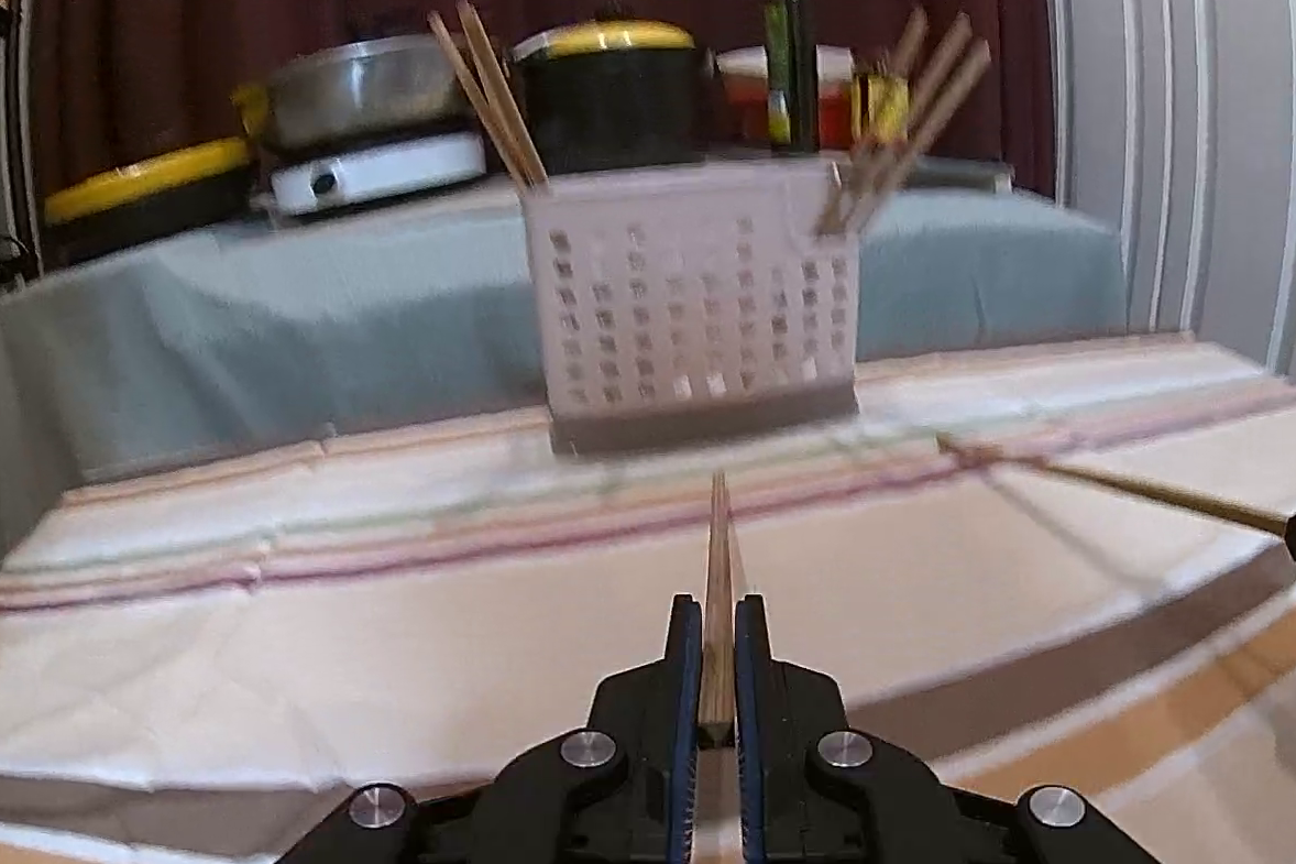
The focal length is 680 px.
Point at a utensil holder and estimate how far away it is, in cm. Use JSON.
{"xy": [696, 307], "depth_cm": 35.7}
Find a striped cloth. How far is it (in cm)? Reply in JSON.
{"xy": [226, 645], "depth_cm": 22.6}
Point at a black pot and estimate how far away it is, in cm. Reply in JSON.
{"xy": [611, 94], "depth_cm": 64.4}
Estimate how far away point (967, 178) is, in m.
0.686
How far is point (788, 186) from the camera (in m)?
0.340
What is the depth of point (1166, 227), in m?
0.882
